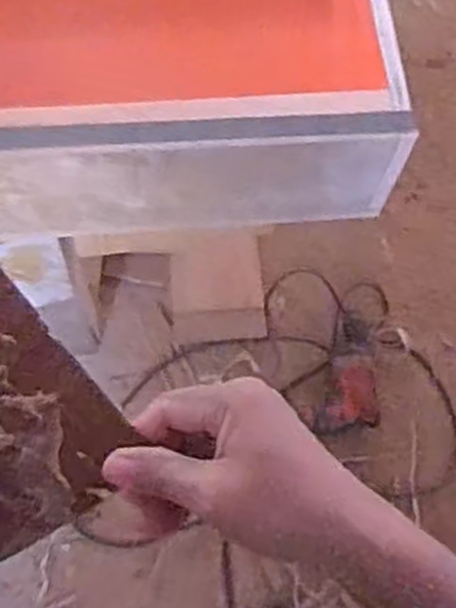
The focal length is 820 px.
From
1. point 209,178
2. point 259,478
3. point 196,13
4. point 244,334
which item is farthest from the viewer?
point 244,334

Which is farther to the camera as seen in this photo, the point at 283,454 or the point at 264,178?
the point at 264,178

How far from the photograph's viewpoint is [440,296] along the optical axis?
5.501 ft

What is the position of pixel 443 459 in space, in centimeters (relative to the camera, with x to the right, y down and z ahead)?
(41.1, 29.6, 157.9)

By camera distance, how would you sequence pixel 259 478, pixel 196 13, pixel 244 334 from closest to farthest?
pixel 259 478, pixel 196 13, pixel 244 334

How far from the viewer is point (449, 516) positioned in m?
1.547

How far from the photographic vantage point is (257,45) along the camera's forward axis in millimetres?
1009

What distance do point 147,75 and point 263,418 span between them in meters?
0.699

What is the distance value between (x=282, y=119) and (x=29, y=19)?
422mm

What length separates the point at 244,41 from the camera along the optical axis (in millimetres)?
1006

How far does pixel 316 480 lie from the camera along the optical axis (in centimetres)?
41.7

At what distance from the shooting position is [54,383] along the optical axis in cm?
43.4

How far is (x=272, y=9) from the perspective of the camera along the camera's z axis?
0.988 m

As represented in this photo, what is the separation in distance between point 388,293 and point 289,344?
0.755 ft

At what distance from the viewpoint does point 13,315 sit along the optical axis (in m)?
0.429

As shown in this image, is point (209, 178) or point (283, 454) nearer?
point (283, 454)

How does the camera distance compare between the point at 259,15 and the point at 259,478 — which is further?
the point at 259,15

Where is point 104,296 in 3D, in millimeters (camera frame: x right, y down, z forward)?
(-243, -15, 1603)

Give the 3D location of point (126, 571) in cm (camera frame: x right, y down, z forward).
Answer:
(-18.1, 47.2, 147.2)

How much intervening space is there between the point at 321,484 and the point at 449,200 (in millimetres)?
1416

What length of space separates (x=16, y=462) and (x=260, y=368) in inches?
48.09

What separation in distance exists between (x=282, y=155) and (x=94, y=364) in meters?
0.978

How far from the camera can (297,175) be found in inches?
28.73
